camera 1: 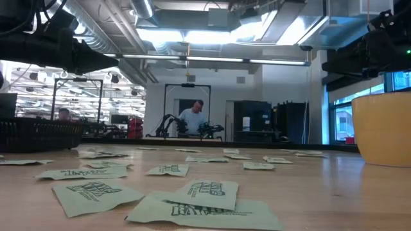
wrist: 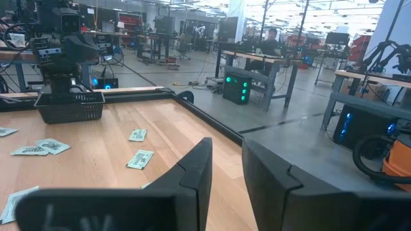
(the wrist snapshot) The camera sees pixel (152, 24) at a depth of 451 cm.
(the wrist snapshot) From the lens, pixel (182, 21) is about 457 cm away.
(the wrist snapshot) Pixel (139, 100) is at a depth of 77 cm.
